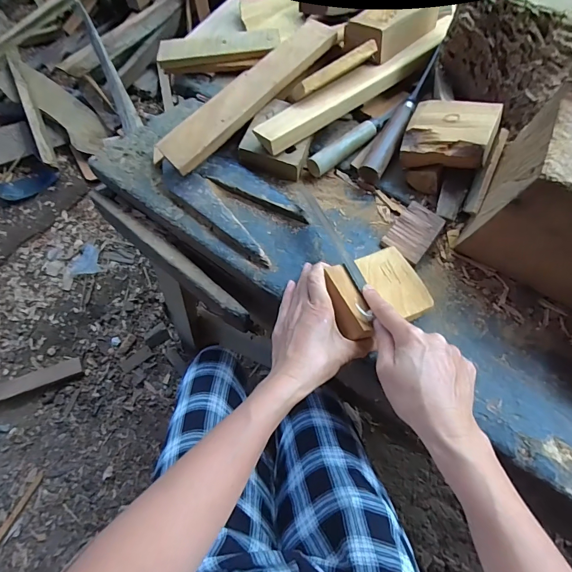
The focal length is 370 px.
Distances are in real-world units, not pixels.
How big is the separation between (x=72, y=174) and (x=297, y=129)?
43.37 inches

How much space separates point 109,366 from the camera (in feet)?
3.593

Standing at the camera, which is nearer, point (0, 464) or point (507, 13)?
point (507, 13)

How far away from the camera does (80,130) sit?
1271 mm

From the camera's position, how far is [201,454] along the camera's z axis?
0.295 m

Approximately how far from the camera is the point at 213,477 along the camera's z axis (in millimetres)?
284

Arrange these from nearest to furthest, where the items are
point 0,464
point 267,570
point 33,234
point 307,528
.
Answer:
point 267,570
point 307,528
point 0,464
point 33,234

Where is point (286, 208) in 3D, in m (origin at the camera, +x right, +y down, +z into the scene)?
(0.001, -0.105, 0.504)

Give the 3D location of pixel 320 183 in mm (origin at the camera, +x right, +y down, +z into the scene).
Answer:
(50, -149, 540)

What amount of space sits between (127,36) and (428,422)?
1.556m

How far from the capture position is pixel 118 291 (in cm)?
116.4

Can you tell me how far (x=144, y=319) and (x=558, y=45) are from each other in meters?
1.103

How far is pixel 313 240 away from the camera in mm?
502

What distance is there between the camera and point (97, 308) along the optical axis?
1142mm

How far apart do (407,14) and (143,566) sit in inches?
27.33

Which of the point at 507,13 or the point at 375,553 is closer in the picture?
the point at 375,553

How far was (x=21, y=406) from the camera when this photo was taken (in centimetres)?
103.4

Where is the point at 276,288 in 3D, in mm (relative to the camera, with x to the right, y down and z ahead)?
(-12, 3, 471)

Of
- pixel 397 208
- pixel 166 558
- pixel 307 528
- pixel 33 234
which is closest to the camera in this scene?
pixel 166 558

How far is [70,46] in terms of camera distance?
1.425 meters

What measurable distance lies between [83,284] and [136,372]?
0.327 metres

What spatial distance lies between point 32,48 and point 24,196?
734 mm

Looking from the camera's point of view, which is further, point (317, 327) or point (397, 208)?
point (397, 208)
